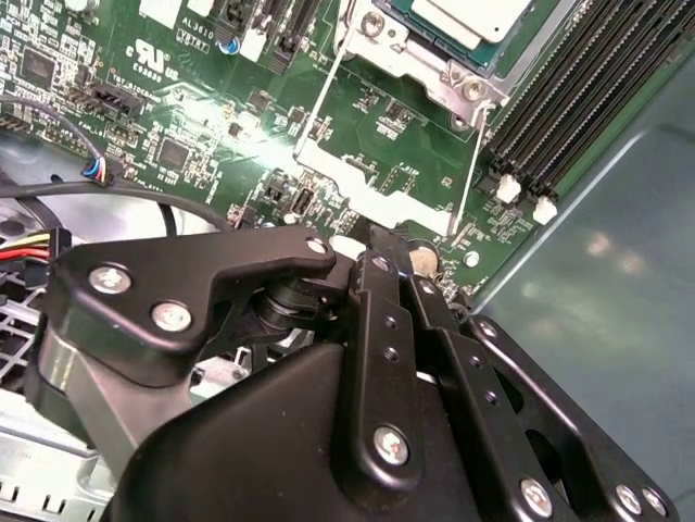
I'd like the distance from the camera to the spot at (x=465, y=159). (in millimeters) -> 189
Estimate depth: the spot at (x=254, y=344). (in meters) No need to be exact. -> 0.11
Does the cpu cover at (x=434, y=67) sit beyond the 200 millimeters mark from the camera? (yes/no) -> No
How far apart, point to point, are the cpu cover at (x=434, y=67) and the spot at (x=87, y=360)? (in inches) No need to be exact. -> 6
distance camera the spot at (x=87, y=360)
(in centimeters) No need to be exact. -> 7
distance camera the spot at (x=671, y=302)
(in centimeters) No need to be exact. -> 13
